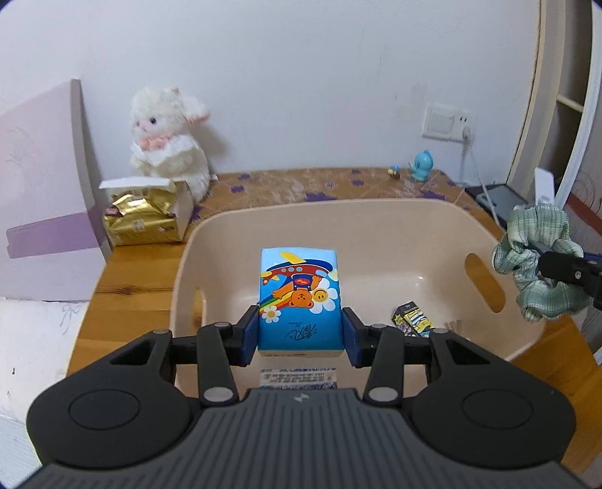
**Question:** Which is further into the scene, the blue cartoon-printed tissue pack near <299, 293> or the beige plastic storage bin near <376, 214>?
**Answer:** Probably the beige plastic storage bin.

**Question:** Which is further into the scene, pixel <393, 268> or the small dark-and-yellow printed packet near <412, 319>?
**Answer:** Probably pixel <393, 268>.

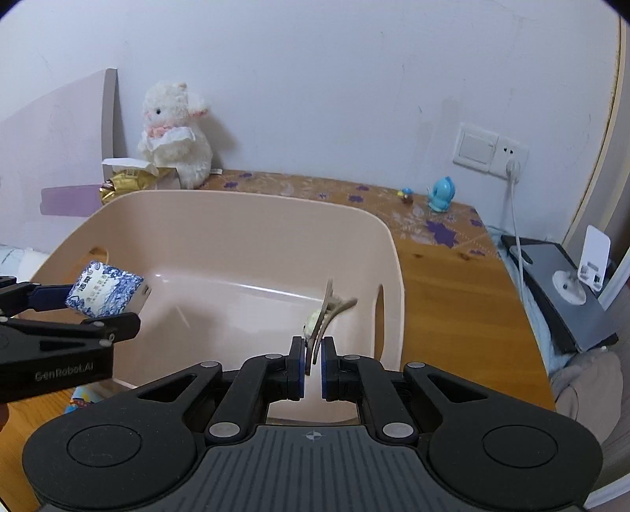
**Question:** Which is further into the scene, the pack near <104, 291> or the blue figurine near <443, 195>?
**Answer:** Probably the blue figurine.

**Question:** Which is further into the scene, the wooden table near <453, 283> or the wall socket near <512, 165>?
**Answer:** Probably the wall socket.

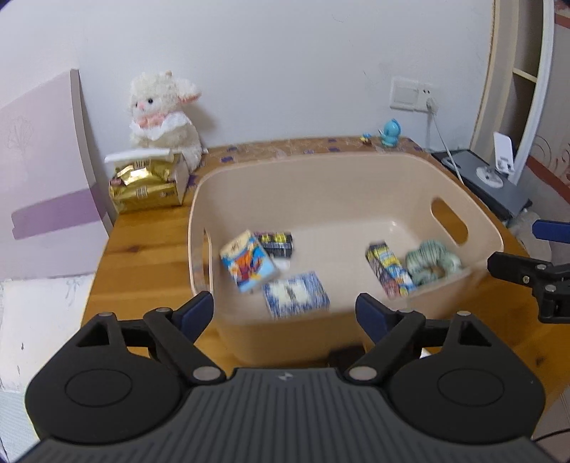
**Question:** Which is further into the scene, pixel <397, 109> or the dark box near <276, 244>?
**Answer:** Probably pixel <397, 109>.

